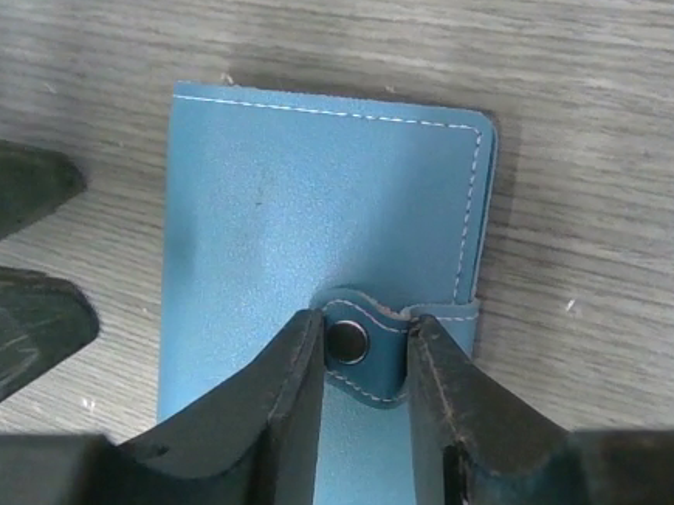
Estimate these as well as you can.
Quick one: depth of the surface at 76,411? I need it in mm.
222 millimeters
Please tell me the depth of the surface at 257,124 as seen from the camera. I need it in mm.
153 millimeters
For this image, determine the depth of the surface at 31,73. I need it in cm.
20.3 centimeters
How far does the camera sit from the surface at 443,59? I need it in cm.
15.3 centimeters
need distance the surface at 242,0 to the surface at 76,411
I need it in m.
0.139 meters
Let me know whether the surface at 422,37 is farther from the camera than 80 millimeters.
Yes
